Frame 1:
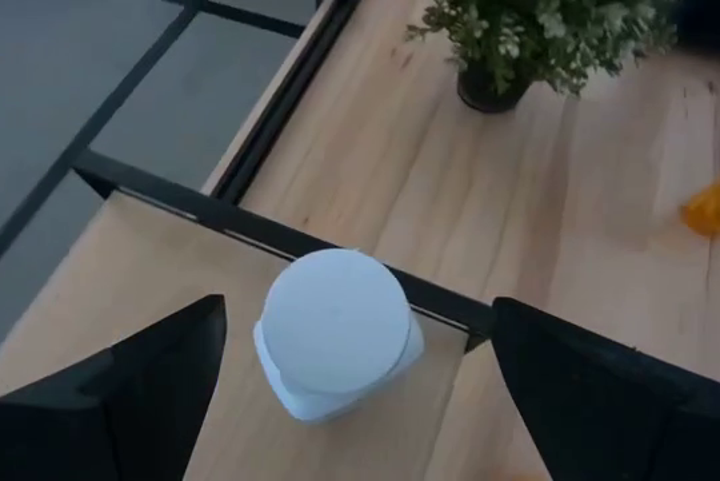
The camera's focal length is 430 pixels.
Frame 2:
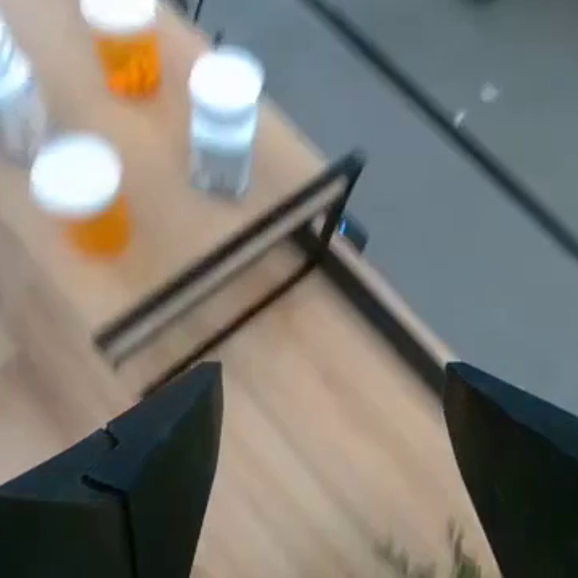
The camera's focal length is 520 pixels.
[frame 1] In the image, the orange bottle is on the right.
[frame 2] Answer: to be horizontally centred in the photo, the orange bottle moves right.
